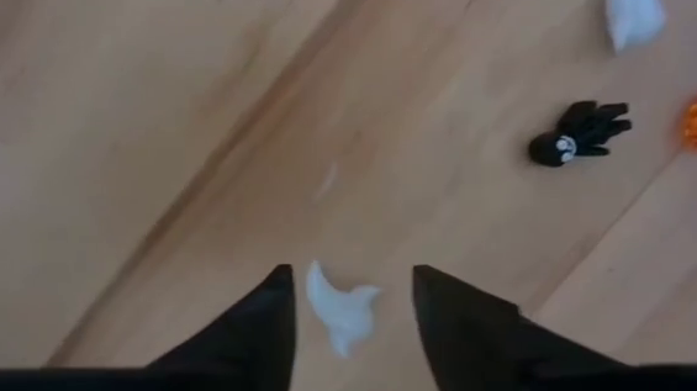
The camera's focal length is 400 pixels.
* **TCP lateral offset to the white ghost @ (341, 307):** 0.5 centimetres to the left
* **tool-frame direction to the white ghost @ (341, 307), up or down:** down
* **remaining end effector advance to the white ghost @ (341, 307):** 3.2 centimetres
